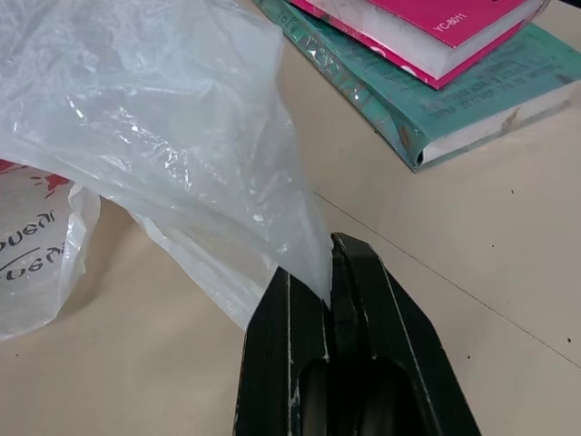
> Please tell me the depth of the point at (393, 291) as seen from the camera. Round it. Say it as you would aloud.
seven centimetres
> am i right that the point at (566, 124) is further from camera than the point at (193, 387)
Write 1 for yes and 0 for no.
1
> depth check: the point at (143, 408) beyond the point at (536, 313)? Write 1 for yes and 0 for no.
0
